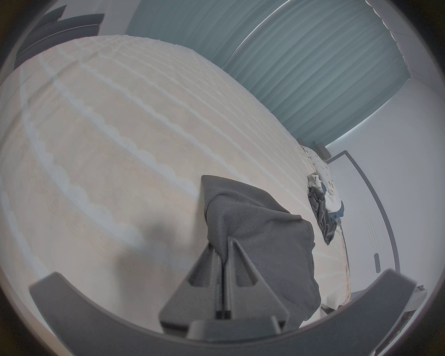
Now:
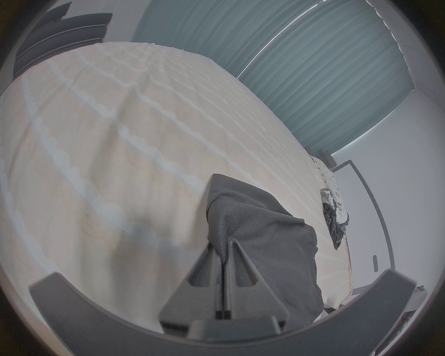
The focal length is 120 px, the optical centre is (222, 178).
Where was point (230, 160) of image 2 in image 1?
[130, 93]
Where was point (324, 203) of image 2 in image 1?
[310, 187]
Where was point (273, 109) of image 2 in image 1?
[261, 98]
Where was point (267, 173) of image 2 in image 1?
[190, 114]
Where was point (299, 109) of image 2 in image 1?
[288, 97]
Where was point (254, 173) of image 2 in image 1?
[161, 107]
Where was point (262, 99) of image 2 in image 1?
[249, 87]
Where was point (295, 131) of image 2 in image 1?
[286, 121]
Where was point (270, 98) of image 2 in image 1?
[257, 86]
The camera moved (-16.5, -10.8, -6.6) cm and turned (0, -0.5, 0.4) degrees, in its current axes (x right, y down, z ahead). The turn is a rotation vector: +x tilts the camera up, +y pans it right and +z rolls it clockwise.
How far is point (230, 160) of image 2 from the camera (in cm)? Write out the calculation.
Match in image 1: (130, 93)
Lens distortion: too large to triangulate
Depth ≈ 20.8 cm
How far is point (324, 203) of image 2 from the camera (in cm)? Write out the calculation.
Match in image 1: (310, 187)
Lens distortion: too large to triangulate
Depth ≈ 57.3 cm
